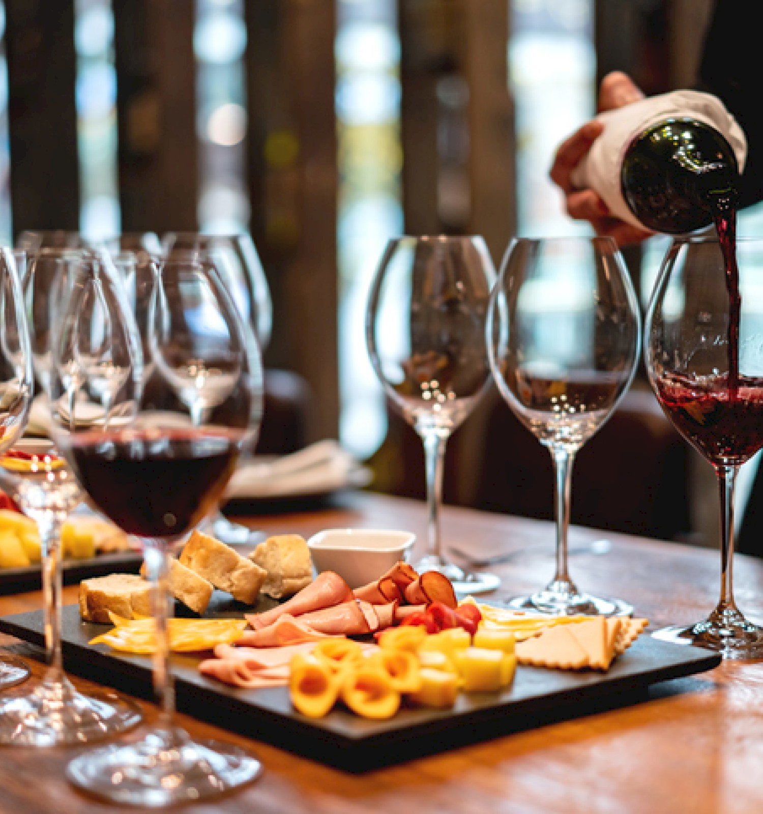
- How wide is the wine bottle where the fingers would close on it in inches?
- 3.4 inches
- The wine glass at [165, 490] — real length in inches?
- 9.5 inches
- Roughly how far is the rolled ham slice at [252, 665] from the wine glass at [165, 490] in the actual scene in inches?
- 4.6 inches
